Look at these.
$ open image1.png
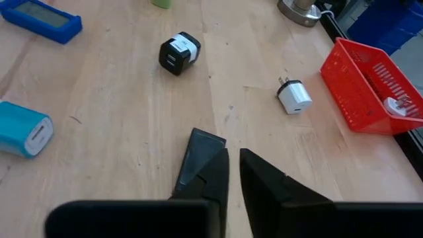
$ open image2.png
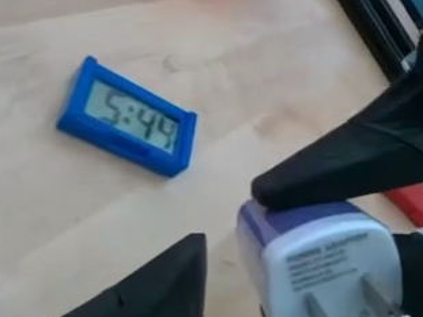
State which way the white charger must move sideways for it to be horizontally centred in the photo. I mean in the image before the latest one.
Left
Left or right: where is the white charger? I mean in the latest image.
Right
